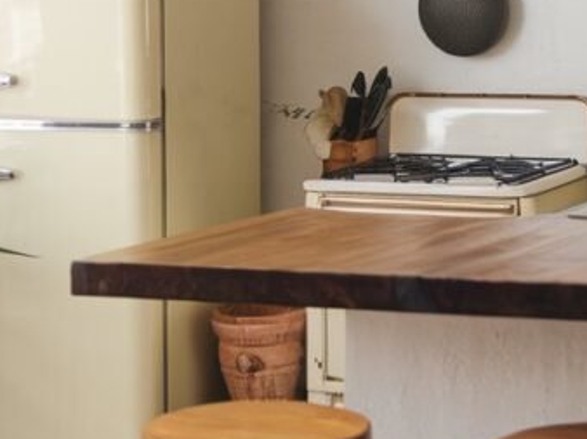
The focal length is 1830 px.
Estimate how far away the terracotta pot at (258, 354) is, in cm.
483.2
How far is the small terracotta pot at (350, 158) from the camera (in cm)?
503.9
